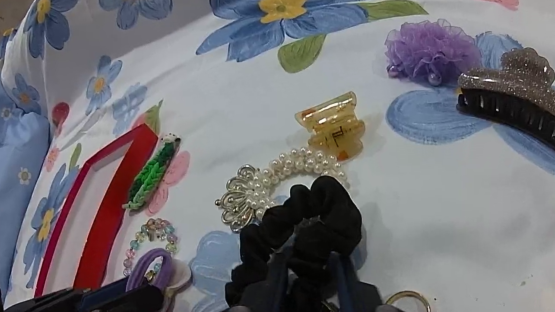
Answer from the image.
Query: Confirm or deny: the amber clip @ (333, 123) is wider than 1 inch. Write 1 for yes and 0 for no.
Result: 1
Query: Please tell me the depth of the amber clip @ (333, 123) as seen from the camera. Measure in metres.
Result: About 0.160 metres.
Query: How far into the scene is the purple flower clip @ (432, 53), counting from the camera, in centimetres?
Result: About 16.5 centimetres.
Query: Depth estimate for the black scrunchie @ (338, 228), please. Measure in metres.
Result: About 0.116 metres.
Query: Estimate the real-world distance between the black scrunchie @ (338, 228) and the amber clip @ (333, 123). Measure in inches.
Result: About 2.9 inches.
